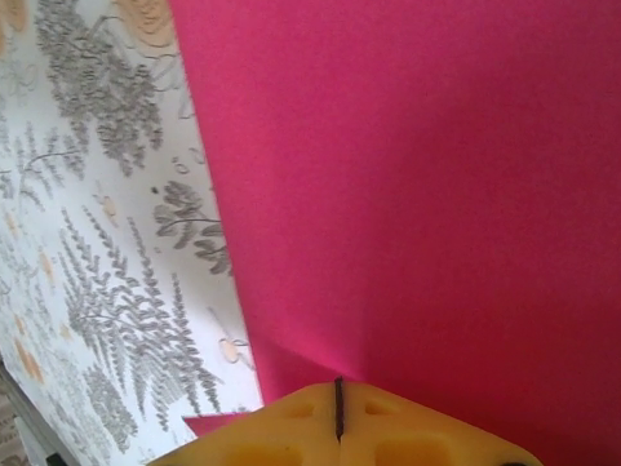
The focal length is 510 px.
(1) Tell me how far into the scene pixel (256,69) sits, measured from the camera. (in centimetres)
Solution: Around 10.0 cm.
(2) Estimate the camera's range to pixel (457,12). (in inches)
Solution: The camera is 2.6 in from pixel (457,12).
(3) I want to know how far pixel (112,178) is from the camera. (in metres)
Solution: Roughly 0.172 m.
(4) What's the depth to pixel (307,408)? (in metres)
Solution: About 0.081 m.
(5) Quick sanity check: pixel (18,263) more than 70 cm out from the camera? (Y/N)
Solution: N
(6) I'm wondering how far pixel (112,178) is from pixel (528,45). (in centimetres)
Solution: I'd say 14.6 cm.
